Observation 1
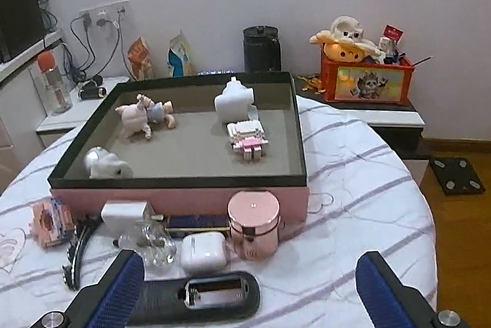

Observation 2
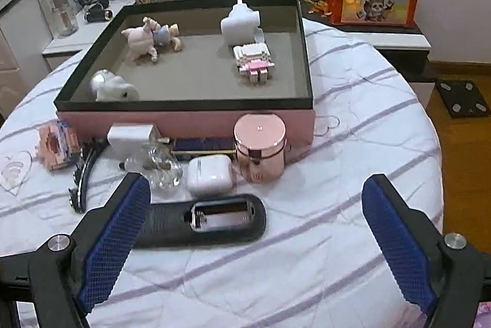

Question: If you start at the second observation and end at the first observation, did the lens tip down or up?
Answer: up

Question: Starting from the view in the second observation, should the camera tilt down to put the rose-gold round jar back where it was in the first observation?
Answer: no

